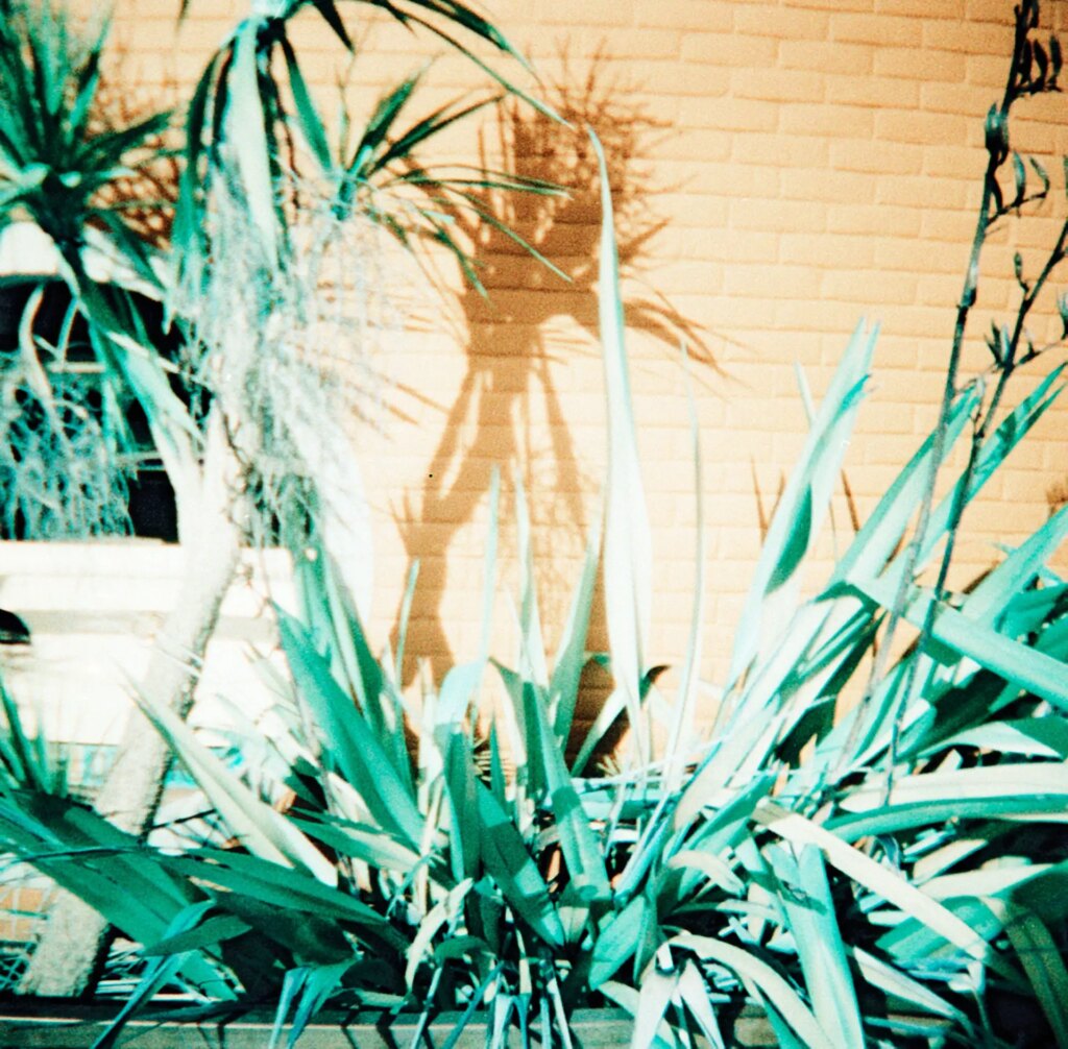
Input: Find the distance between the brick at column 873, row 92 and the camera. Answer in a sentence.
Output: The brick at column 873, row 92 lies at roughly 214 centimeters from the camera.
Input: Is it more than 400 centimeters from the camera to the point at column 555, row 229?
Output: No.
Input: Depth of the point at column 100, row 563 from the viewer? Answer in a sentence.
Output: The point at column 100, row 563 lies at roughly 222 centimeters from the camera.
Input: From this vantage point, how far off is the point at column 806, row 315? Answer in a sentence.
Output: From the viewpoint of this photo, the point at column 806, row 315 is 217 centimeters away.
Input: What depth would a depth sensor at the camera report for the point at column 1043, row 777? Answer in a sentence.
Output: Seen from the camera, the point at column 1043, row 777 lies at a depth of 141 centimeters.
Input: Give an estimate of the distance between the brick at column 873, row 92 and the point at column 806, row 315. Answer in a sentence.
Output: The brick at column 873, row 92 and the point at column 806, row 315 sit about 55 centimeters from each other.
